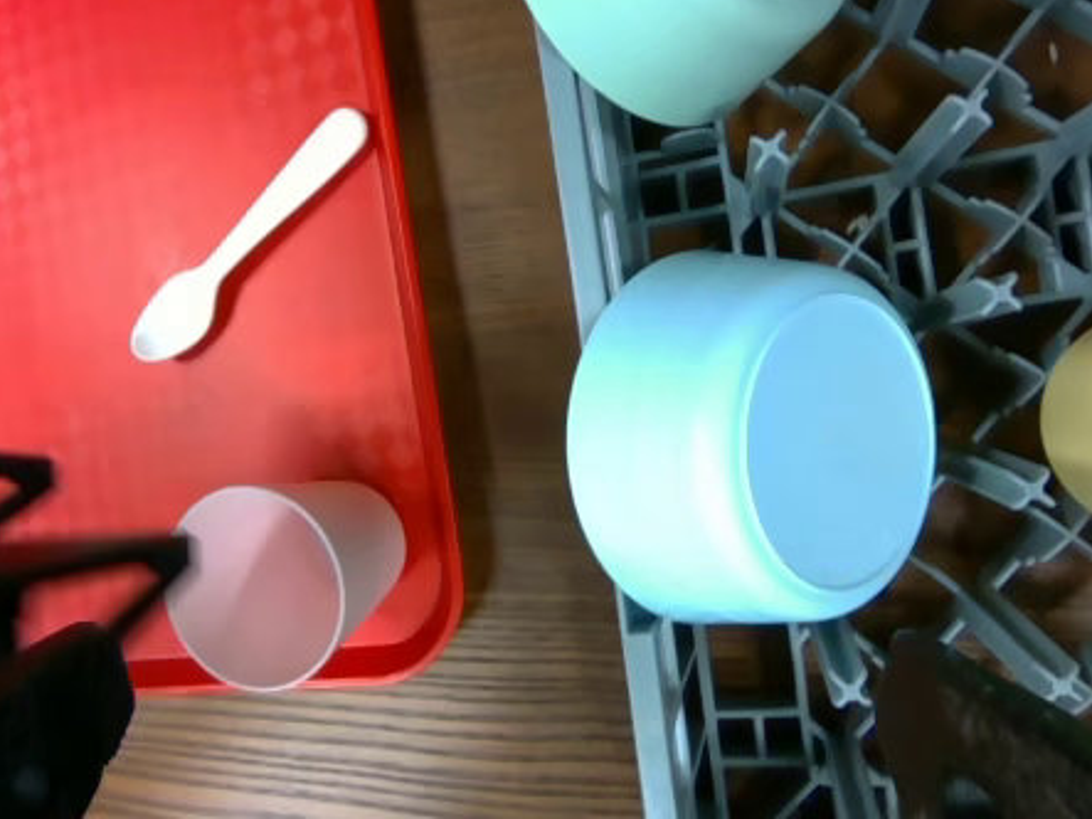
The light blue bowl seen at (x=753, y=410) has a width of 11.1 centimetres.
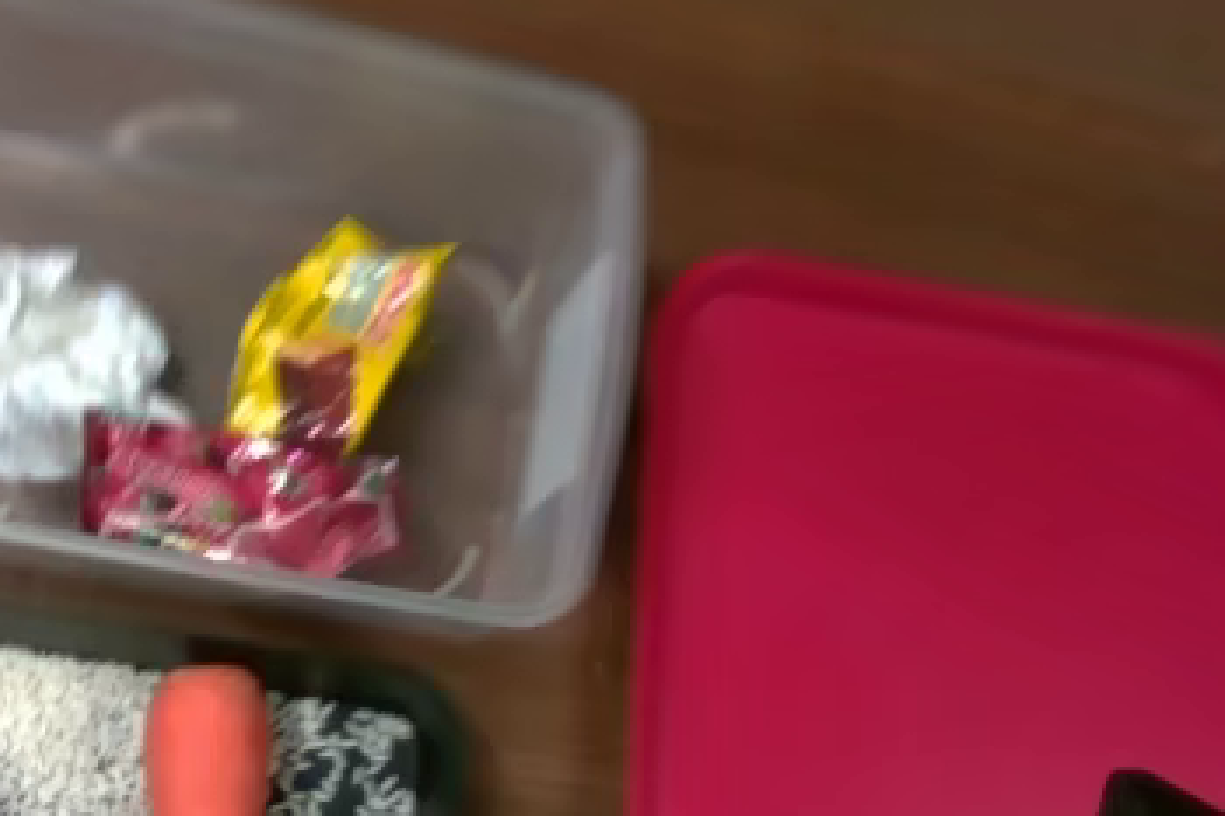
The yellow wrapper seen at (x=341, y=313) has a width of 5.5 centimetres.
